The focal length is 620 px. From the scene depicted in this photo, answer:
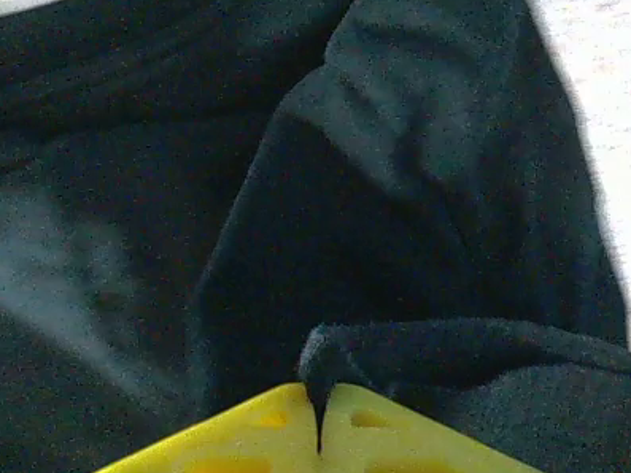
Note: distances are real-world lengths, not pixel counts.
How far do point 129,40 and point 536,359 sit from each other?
0.14m

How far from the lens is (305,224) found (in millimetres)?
194

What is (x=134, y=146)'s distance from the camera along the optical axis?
0.17 m

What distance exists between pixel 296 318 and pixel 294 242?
23 mm

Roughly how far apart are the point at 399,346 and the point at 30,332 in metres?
0.12

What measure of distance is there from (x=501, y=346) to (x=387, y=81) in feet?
0.34

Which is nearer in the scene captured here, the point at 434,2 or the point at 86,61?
the point at 86,61

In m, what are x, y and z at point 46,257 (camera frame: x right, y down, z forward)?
(-0.074, 0.006, 0.169)

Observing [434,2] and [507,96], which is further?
[507,96]

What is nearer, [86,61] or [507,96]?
[86,61]

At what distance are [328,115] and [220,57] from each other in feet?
0.12

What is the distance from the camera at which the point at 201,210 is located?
0.608 ft

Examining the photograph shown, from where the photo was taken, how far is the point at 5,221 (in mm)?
163

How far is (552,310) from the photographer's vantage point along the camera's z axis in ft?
0.79

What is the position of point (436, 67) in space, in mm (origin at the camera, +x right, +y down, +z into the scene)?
(41, -57, 205)

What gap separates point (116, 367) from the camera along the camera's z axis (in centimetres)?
18.2

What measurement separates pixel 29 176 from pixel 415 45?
0.12 m

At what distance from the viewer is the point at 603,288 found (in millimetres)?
257

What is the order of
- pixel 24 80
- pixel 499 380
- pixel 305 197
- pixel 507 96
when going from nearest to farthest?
pixel 499 380, pixel 24 80, pixel 305 197, pixel 507 96

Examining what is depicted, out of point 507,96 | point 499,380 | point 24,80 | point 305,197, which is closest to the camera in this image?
point 499,380

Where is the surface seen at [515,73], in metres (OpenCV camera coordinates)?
(0.074, -0.060, 0.225)

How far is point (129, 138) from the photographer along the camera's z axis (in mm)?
175

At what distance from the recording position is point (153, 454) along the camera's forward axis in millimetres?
71
